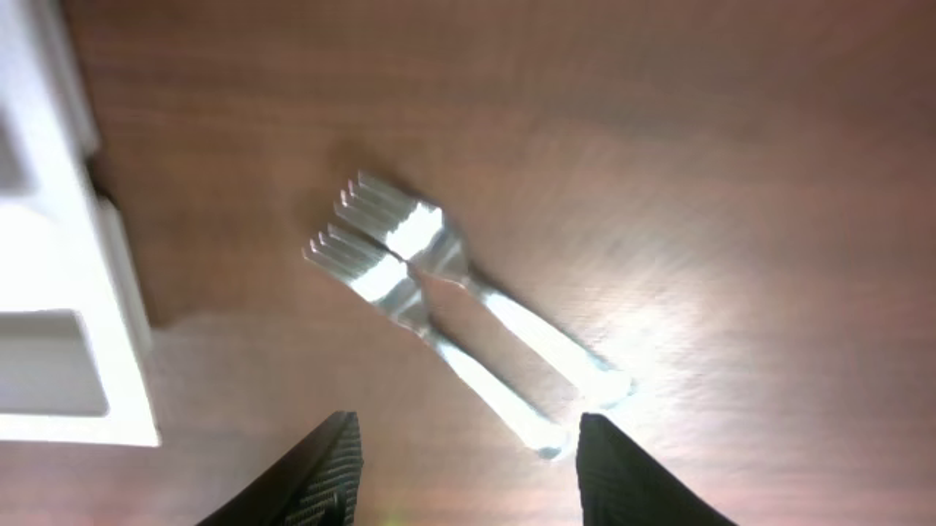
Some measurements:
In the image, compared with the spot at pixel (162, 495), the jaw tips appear higher.
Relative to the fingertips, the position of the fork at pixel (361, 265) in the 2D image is higher.
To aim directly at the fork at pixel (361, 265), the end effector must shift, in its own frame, down.
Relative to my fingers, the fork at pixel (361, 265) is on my left.
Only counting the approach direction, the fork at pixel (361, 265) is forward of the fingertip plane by 6 inches.
